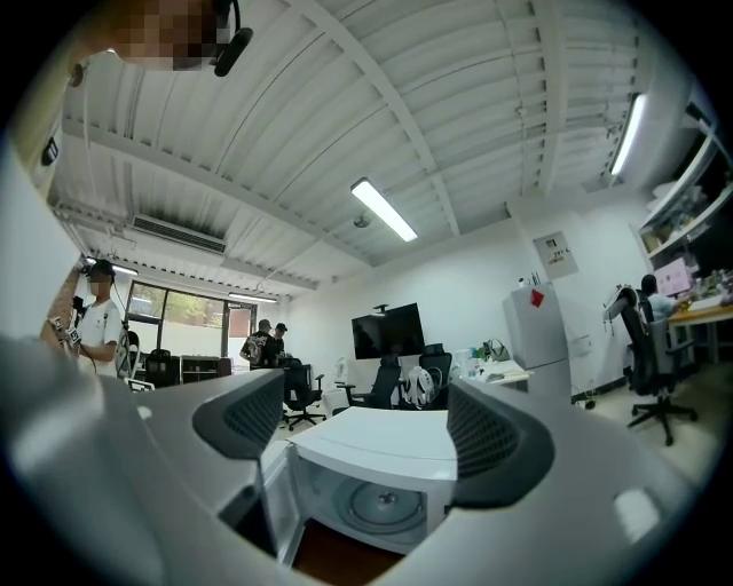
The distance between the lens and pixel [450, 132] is 1.361 meters.
